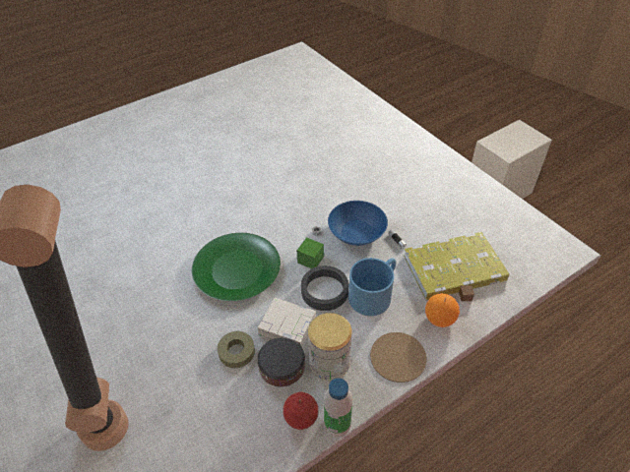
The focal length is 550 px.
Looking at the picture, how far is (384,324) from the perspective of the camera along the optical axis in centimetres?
105.9

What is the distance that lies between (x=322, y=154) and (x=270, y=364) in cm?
62.7

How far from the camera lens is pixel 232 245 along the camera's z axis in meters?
1.19

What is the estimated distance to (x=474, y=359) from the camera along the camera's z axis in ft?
6.65

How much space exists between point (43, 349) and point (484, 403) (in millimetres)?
1453

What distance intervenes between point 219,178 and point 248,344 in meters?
0.50

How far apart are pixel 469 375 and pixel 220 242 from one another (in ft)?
3.95

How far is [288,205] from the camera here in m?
1.29

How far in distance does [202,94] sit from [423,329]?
972 mm

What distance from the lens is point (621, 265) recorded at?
7.597 feet

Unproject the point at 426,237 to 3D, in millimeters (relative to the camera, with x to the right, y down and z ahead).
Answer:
(246, 3, 1209)

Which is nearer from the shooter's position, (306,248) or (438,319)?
(438,319)

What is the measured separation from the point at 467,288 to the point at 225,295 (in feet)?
1.57

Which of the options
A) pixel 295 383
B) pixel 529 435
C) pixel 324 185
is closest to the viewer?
pixel 295 383

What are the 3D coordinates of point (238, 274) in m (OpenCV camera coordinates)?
(-0.158, 0.081, 1.142)

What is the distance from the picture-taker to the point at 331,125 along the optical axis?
1.49 meters

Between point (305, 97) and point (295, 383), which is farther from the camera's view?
point (305, 97)

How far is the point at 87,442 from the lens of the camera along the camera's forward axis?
879 mm

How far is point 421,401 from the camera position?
1.92 metres

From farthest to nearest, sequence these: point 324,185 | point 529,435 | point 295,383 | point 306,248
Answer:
point 529,435, point 324,185, point 306,248, point 295,383

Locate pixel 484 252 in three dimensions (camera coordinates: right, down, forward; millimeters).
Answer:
(355, 34, 1149)

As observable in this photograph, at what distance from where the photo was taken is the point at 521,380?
1967 millimetres
